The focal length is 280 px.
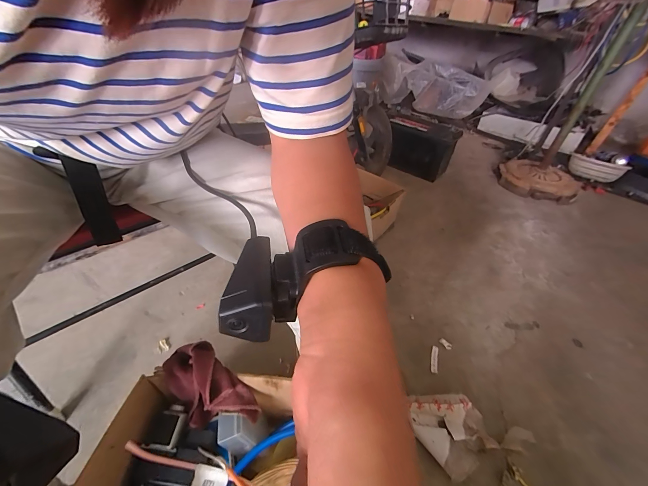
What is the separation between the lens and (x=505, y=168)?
1403mm

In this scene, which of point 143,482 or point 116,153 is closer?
point 116,153

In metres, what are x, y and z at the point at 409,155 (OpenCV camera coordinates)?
(0.405, -0.414, 1.337)

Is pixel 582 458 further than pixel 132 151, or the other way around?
pixel 582 458

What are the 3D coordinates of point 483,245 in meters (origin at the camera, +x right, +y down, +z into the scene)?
(0.579, 0.011, 1.031)

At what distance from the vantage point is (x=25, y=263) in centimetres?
29.4

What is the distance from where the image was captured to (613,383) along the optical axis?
0.656 metres

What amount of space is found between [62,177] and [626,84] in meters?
2.753

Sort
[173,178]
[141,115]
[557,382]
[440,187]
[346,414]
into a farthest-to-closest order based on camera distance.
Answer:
[440,187], [557,382], [173,178], [141,115], [346,414]

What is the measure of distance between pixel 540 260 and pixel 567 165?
957 millimetres

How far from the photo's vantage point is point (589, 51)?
4.509 feet

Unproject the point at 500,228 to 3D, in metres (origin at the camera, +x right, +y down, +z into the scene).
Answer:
(0.690, -0.058, 1.107)

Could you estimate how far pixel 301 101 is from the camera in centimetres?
22.6

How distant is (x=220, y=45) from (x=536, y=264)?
43.72 inches

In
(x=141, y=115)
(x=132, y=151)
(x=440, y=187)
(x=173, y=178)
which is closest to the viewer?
(x=141, y=115)

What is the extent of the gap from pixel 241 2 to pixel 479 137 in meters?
2.043

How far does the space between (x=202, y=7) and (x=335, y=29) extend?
89mm

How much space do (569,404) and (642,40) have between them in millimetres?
1844

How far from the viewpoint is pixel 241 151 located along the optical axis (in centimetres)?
34.5

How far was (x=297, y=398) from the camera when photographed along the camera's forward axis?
0.129 metres

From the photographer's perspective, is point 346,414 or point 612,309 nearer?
point 346,414

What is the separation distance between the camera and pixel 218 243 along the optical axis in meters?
0.380

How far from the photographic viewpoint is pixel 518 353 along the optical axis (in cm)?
70.5
